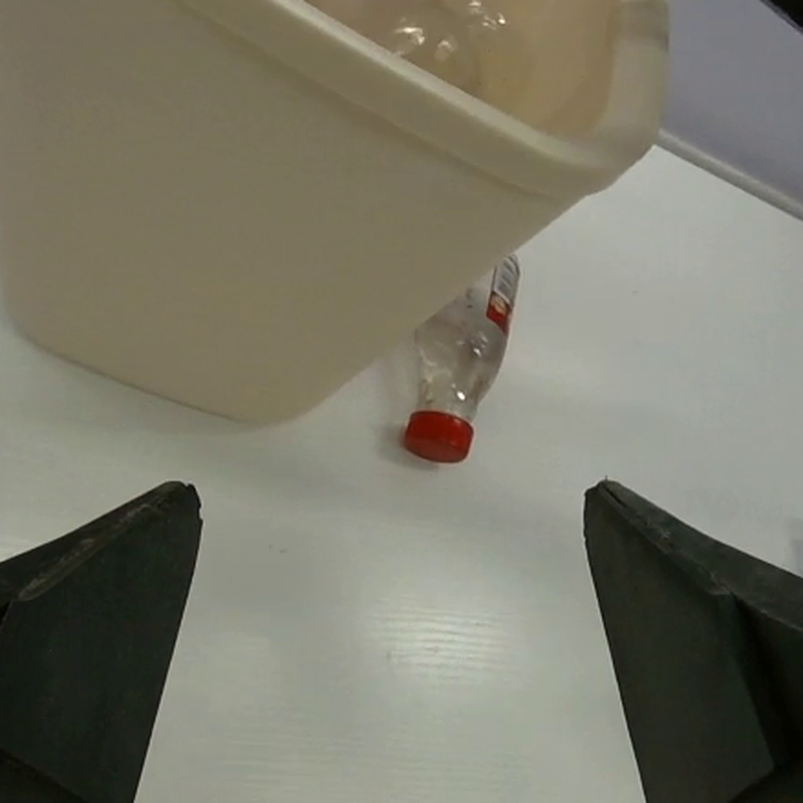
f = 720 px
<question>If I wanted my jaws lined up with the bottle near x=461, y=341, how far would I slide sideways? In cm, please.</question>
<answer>I'd say 3 cm right.</answer>
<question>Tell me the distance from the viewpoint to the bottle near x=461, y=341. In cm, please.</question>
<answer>It's about 43 cm away.</answer>
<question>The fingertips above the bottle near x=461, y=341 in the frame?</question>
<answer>No.</answer>
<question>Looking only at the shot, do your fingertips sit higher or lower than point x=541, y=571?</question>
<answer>The fingertips are higher in the shot.</answer>
